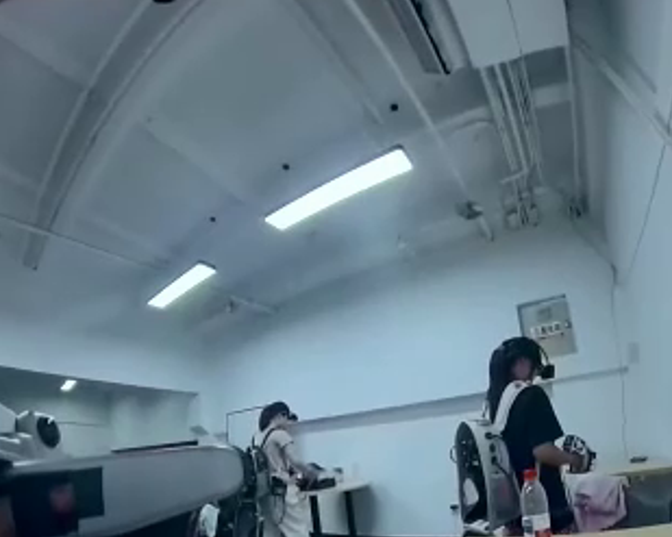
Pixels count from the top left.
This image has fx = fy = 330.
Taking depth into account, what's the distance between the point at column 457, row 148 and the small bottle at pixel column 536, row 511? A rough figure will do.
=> 278 centimetres
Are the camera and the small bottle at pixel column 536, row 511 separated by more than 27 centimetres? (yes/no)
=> Yes
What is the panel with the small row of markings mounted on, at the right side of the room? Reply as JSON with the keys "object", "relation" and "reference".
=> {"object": "panel", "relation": "on", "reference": "wall"}
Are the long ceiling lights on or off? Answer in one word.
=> On
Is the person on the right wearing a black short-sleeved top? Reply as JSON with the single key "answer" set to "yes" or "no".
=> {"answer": "yes"}
